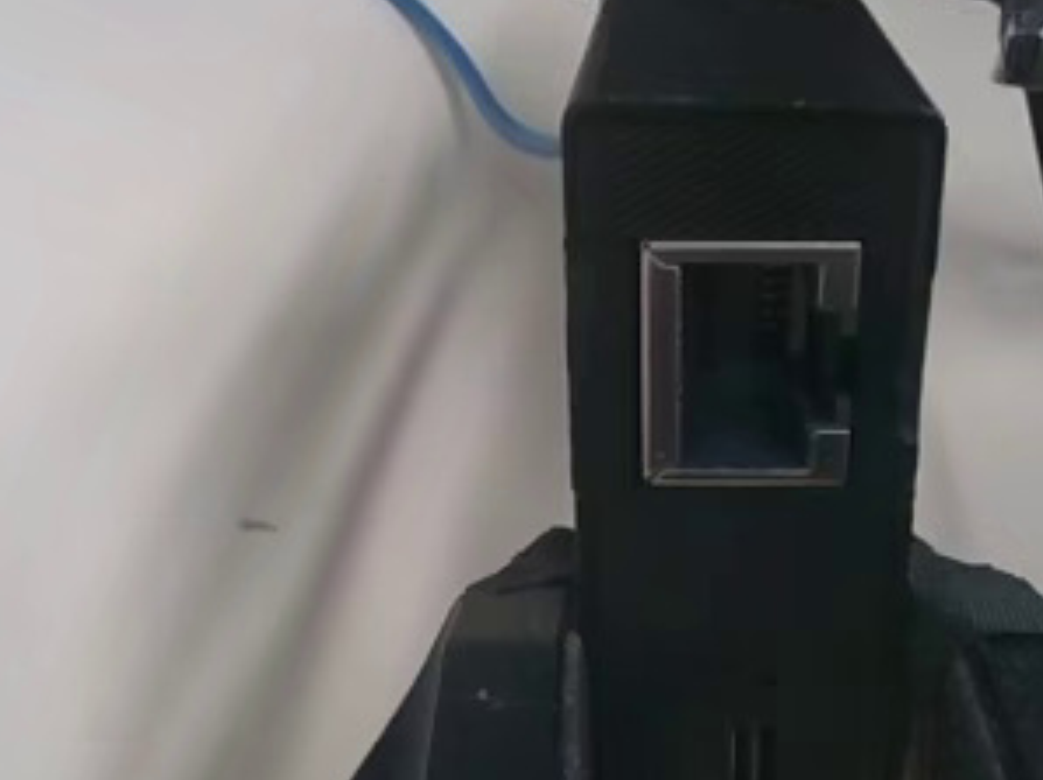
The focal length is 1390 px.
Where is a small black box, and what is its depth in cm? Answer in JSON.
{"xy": [754, 145], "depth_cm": 7.5}
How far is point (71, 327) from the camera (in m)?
0.255
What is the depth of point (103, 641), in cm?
20.6
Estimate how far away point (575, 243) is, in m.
0.076
